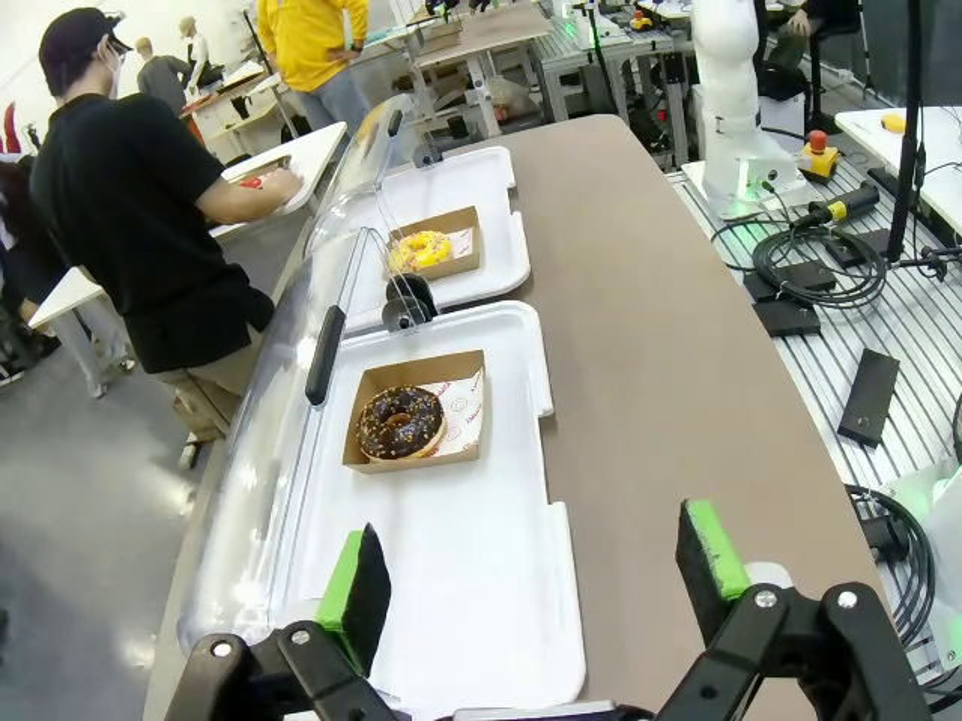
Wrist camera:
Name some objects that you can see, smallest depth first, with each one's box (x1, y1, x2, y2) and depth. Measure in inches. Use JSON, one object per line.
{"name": "clear plastic cover", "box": [179, 96, 418, 650], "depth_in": 12.1}
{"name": "white plastic tray", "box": [271, 302, 585, 719], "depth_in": 16.0}
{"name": "chocolate donut", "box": [356, 386, 446, 461], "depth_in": 21.3}
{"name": "black rectangular bar", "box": [837, 348, 900, 448], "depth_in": 22.0}
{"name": "cardboard box", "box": [343, 350, 490, 475], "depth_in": 22.4}
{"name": "black rectangular bar", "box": [753, 300, 821, 338], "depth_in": 27.8}
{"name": "black rectangular bar", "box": [743, 261, 836, 302], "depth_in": 29.3}
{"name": "black rectangular bar", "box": [825, 230, 890, 269], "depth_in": 29.7}
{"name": "yellow donut", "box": [392, 231, 451, 270], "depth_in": 29.8}
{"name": "cardboard box", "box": [389, 206, 484, 281], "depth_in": 32.1}
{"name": "white plastic tray", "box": [346, 147, 531, 333], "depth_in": 36.3}
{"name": "cardboard box", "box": [173, 392, 222, 442], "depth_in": 79.5}

